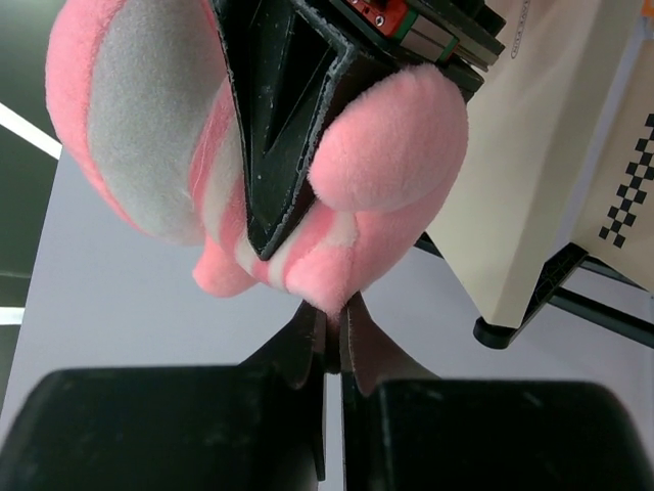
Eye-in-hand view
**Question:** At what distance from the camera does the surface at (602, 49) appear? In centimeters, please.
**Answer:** 19.9 cm

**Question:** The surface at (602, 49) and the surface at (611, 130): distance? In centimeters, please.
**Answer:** 30.3 cm

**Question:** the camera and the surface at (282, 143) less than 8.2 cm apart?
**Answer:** no

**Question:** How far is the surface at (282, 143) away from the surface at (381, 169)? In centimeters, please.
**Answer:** 4.3 cm

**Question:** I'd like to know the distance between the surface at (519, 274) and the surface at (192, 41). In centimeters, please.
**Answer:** 21.6 cm

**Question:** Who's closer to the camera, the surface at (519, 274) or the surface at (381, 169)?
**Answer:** the surface at (381, 169)

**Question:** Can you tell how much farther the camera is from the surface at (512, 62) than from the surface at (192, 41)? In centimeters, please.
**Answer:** 13.9 cm

